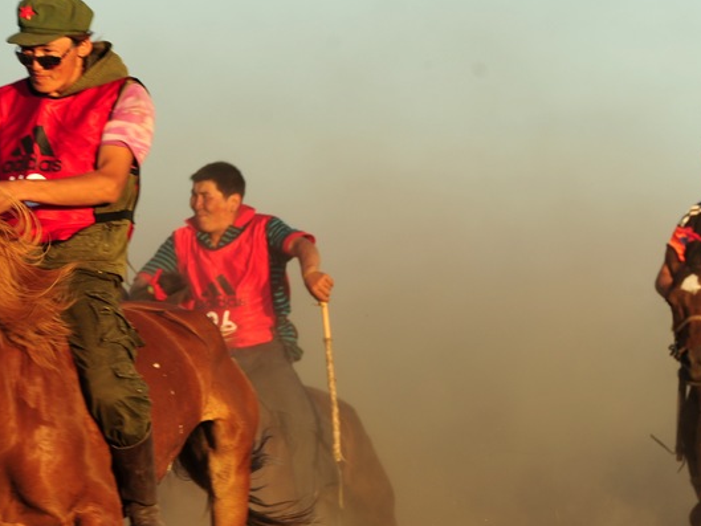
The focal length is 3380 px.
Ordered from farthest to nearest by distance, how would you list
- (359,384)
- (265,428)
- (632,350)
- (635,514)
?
(632,350)
(359,384)
(635,514)
(265,428)

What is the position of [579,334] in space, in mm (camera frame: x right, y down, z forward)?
(3364, 1049, 49551)

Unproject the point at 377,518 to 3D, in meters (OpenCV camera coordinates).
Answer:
(0.21, 1.99, 26.22)

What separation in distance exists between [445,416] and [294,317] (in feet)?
20.8

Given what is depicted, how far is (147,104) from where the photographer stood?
52.1ft

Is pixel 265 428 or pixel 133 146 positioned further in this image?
pixel 265 428

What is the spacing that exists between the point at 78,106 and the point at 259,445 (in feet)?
14.1

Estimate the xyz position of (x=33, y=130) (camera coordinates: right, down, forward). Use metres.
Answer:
(-1.47, -0.61, 15.73)

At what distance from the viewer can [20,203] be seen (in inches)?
587

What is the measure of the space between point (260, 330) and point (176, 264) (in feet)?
3.37

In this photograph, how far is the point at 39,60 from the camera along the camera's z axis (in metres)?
15.5

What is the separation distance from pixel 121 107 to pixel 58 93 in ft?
1.14

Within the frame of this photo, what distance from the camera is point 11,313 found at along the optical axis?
1451cm

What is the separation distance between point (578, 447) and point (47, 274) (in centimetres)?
2563

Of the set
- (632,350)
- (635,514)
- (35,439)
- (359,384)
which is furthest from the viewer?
(632,350)

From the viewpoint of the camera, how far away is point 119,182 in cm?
1538

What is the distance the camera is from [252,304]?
84.3ft

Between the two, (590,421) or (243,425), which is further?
(590,421)

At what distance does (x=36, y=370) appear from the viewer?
48.6ft

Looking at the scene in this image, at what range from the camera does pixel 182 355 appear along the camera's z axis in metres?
17.1

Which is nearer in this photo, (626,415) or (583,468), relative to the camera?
(583,468)

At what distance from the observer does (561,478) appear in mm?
36199

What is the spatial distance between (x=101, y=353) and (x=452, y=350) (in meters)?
29.7
